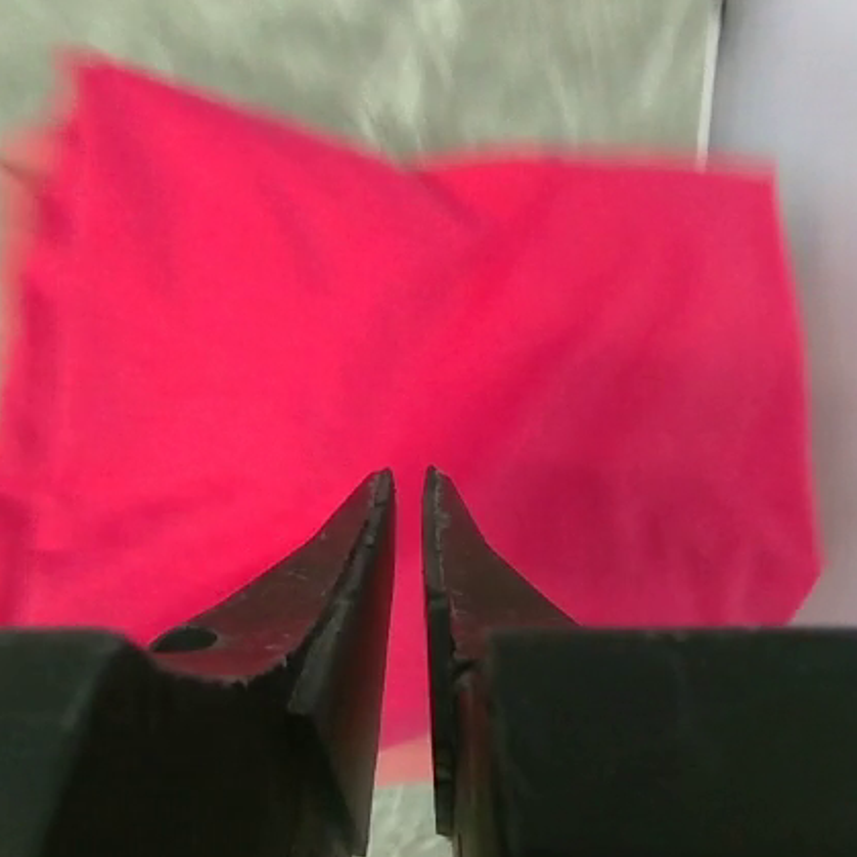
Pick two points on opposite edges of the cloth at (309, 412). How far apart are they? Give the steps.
Real size ~ 25.4 cm
Endpoints: (0, 359), (811, 499)
Size in the image = sqrt((811 - 0)**2 + (499 - 359)**2) = 823 px
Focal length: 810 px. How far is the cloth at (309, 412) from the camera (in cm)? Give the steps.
Depth = focal length * real size / size in the image = 810 * 25.4 / 823 = 25.0 cm
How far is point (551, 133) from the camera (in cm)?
33.1
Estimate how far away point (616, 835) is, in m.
0.029
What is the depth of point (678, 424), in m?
0.260
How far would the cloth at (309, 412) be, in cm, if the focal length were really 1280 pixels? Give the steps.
Depth = focal length * real size / size in the image = 1280 * 25.4 / 823 = 39.5 cm
